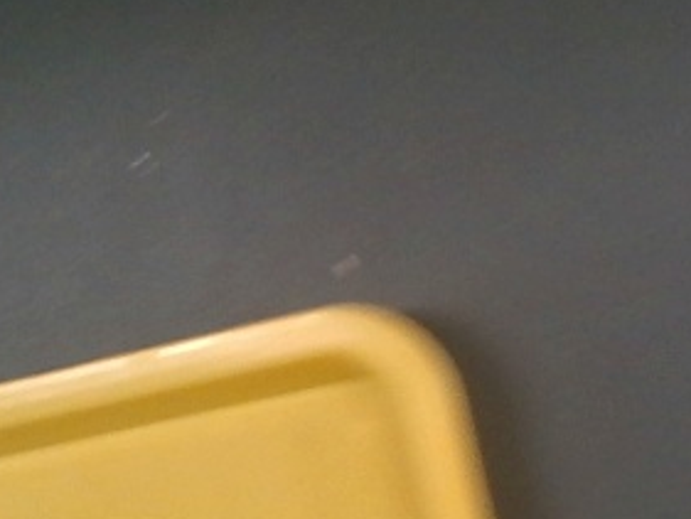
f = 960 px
the depth at the spot at (507, 141), in cm?

30.9

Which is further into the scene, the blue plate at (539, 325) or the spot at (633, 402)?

blue plate not visible

Are the camera and the tray at (25, 512) more than 20 centimeters apart?

yes

